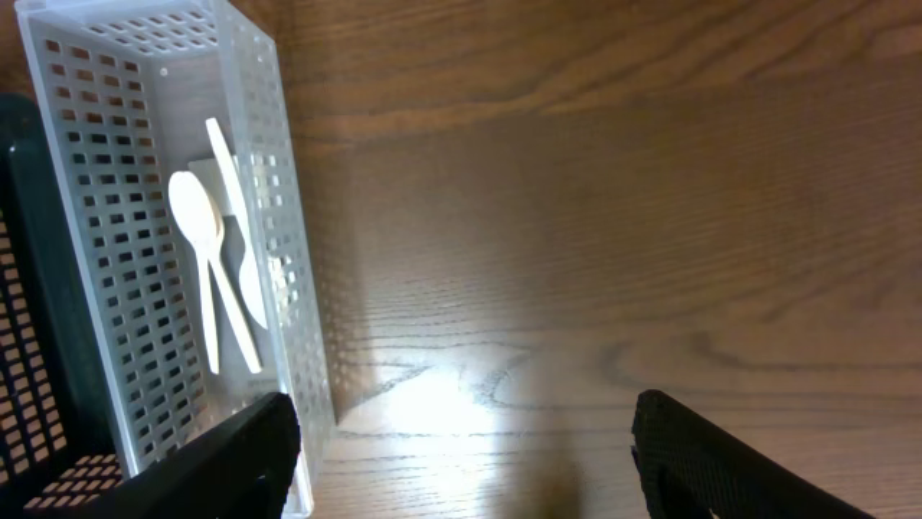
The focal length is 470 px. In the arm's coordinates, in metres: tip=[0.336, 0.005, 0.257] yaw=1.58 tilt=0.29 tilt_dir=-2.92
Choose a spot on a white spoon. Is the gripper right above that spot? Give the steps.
White spoon: at (196, 215)
Where the gripper would land: (480, 252)
Offset right in the picture ≈ -0.214 m
Offset up in the picture ≈ 0.028 m
Picture right, in the arm's axes = (cos(yaw), sin(yaw)) = (cos(1.58), sin(1.58)) = (-0.009, 1.000)
Picture up, in the arm's axes = (-sin(yaw), cos(yaw)) = (-1.000, -0.009)
Move = offset right × picture right + offset up × picture up = -0.214 × (-0.009, 1.000) + 0.028 × (-1.000, -0.009) = (-0.026, -0.214) m
Target = tip + move = (0.336, 0.005) + (-0.026, -0.214) = (0.310, -0.209) m
Distance to move = √((-0.026)² + (-0.214)²) = 0.216 m
Lined up (within 0.02 m)? 0.216 ≥ 0.02, so no
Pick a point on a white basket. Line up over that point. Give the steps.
White basket: at (149, 65)
Where the gripper would land: (480, 252)
Offset right in the picture ≈ -0.251 m
Offset up in the picture ≈ 0.139 m
Picture right, in the arm's axes = (cos(yaw), sin(yaw)) = (cos(1.58), sin(1.58)) = (-0.009, 1.000)
Picture up, in the arm's axes = (-sin(yaw), cos(yaw)) = (-1.000, -0.009)
Move = offset right × picture right + offset up × picture up = -0.251 × (-0.009, 1.000) + 0.139 × (-1.000, -0.009) = (-0.137, -0.252) m
Target = tip + move = (0.336, 0.005) + (-0.137, -0.252) = (0.199, -0.247) m
Distance to move = √((-0.137)² + (-0.252)²) = 0.287 m
Lined up before moving (within 0.02 m)? 0.287 ≥ 0.02, so no
